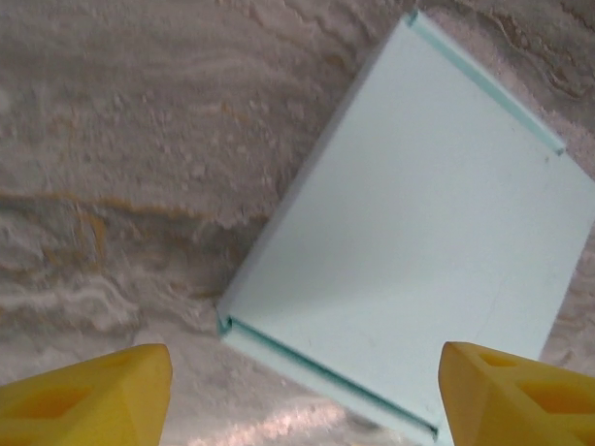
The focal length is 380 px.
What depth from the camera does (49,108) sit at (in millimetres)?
157

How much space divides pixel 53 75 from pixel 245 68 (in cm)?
8.1

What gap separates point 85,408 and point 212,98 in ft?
0.474

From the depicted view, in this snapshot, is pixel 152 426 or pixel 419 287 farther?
pixel 419 287

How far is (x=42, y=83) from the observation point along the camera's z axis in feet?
0.513

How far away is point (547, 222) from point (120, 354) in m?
0.188

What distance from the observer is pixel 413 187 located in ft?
0.519

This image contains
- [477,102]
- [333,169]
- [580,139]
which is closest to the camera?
[333,169]

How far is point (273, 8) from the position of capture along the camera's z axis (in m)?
0.187

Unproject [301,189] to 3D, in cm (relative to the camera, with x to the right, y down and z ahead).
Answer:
(0.1, -1.3, 14.5)

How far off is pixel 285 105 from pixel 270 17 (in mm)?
44

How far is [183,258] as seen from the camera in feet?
0.560

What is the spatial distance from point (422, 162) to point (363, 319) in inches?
2.74

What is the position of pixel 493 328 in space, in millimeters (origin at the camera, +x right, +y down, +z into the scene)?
(88, 47, 169)

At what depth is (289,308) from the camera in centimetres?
14.1

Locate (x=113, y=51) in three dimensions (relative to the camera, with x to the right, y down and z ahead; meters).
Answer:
(-0.080, -0.075, 0.165)

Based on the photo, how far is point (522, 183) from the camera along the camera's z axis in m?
0.176

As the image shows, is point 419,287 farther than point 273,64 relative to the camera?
No

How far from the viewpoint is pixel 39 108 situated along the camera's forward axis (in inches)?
6.14

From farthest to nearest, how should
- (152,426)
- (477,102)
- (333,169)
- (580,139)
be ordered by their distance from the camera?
(580,139), (477,102), (333,169), (152,426)

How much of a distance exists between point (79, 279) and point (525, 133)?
0.210 metres

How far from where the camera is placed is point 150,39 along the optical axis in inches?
6.67

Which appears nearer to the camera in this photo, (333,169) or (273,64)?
(333,169)
